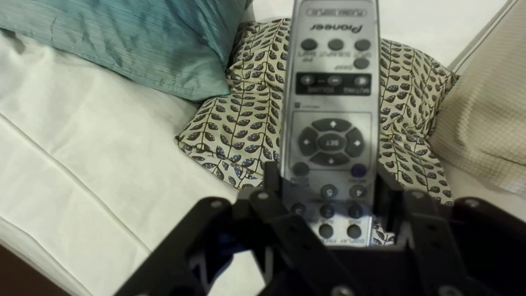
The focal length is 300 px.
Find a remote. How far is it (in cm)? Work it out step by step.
Pixel: (333, 103)
Endpoints: (282, 120), (378, 124)
Size in the image = √((378 − 282)² + (124 − 120)²) = 96 px
Real size ≈ 4.5 cm
Distance = focal length × real size / size in the image = 300 × 4.5 / 96 = 14.1 cm
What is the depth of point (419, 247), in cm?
8.8
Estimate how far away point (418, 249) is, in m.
0.086
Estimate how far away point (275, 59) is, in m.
0.530
